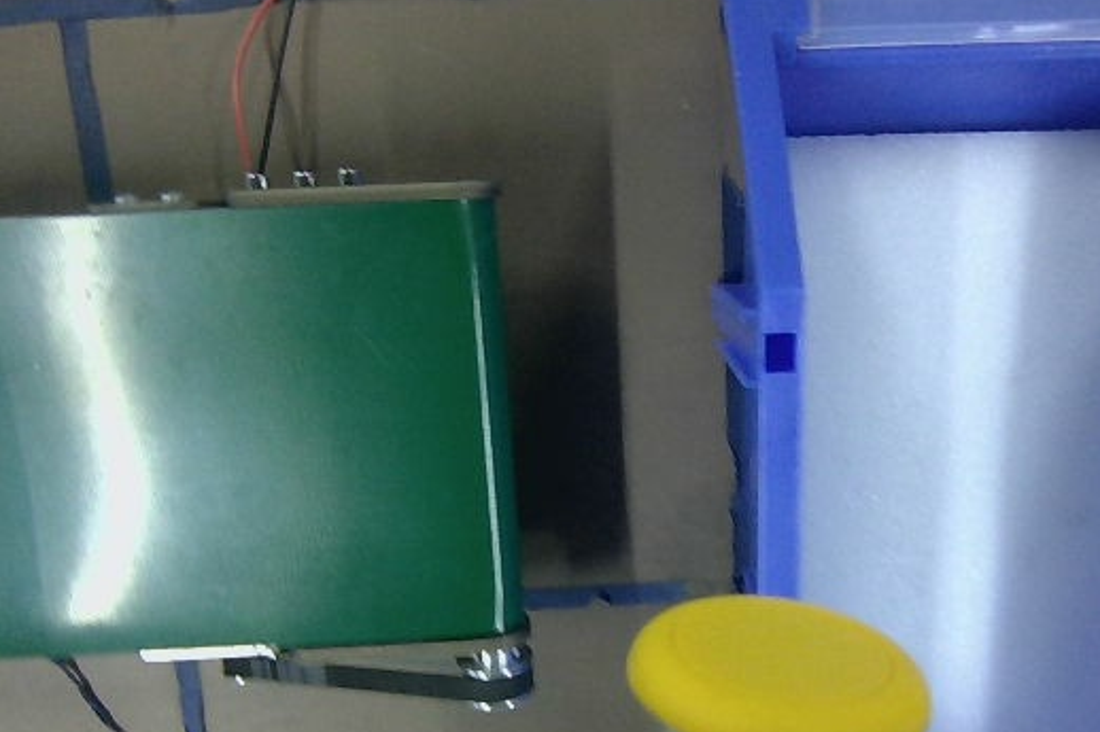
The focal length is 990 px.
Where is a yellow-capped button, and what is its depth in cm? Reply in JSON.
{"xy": [793, 696], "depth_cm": 13.8}
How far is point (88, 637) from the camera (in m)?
0.341
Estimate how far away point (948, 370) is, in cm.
36.3
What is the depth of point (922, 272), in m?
0.353
